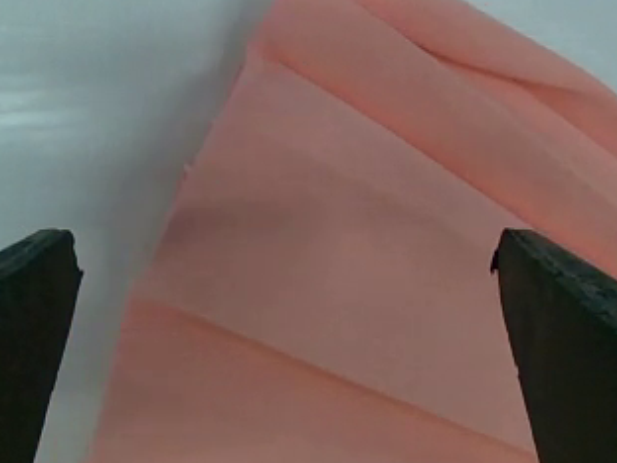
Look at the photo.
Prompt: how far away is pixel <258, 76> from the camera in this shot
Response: ~0.235 metres

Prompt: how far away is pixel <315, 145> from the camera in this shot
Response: ~0.229 metres

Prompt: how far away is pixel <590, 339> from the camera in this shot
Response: ~0.104 metres

